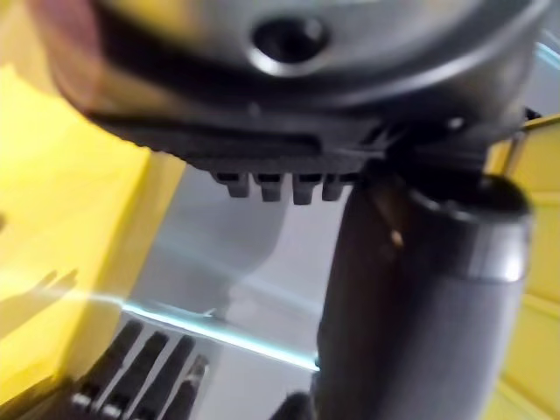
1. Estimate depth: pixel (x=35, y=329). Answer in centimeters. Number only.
25.7
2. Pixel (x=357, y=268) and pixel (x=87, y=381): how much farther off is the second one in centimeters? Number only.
5.5
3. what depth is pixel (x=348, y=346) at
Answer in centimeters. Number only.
6.4
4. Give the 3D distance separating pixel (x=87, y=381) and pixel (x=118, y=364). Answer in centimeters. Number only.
1.3
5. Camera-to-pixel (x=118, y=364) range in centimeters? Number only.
12.4
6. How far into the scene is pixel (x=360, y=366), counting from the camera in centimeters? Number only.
6.0
